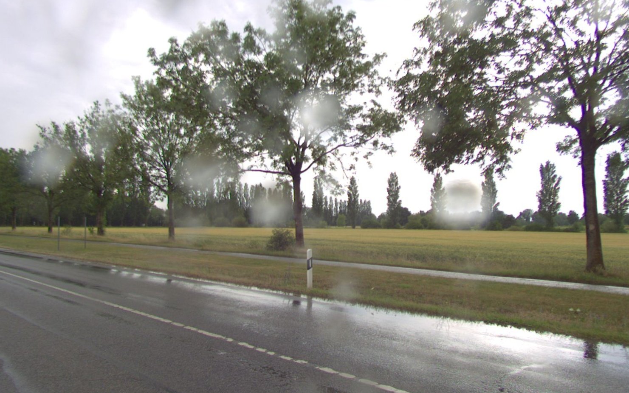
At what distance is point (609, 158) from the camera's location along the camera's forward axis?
441 inches

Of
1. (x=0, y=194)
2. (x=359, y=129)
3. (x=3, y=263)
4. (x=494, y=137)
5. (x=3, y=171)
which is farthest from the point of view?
(x=0, y=194)

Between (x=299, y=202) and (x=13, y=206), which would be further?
(x=13, y=206)

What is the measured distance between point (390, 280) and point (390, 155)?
41.3 feet

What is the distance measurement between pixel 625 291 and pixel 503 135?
15.9ft

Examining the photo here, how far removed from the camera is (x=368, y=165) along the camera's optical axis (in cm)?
2545

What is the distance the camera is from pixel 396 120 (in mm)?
13837

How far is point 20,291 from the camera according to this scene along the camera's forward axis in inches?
346

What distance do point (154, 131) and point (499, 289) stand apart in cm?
2745

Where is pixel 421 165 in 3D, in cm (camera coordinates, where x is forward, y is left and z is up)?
(1602, -399, 111)

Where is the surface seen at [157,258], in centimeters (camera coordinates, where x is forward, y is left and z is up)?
(1913, 715, -277)

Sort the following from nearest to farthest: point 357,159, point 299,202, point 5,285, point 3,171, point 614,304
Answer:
1. point 614,304
2. point 5,285
3. point 299,202
4. point 357,159
5. point 3,171

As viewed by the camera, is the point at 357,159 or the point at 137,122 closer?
the point at 357,159

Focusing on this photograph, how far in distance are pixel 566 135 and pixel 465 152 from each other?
23.3 ft

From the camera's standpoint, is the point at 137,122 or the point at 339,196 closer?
the point at 339,196

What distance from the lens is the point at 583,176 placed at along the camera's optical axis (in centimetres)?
1426

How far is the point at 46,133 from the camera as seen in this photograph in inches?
1515

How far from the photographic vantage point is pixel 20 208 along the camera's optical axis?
6035 centimetres

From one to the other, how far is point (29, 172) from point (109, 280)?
4524 centimetres

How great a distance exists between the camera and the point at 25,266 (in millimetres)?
14237

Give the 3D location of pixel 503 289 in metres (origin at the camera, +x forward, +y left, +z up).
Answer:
(10.24, -4.55, -2.19)

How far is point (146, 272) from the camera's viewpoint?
543 inches

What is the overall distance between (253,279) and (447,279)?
214 inches
